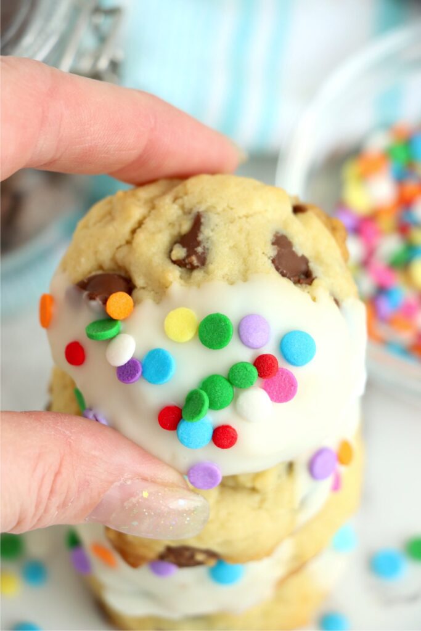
Taking 4 in as the threshold, is the melted chocolate chip near (188, 556) beyond it from the camera? Format: JSON
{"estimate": true}
Guess how far the round sprinkle near (195, 432) is from the lens. Report lengths in inches. Format: JSON
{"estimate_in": 5.5}
Depth to the white icing coating near (200, 363), please. Report lengths in inches. Format: JSON
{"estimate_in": 5.6}
Along the viewing direction, how far away is point (184, 513) in inches? Format: JSON
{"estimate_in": 5.8}
Tell me how far into the scene point (110, 345) sits, measured from the camera. Report lengths in inches. Format: JSON
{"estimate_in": 5.7}
Distance from camera to point (163, 207): does it exceed 10 in? Format: JSON
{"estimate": false}
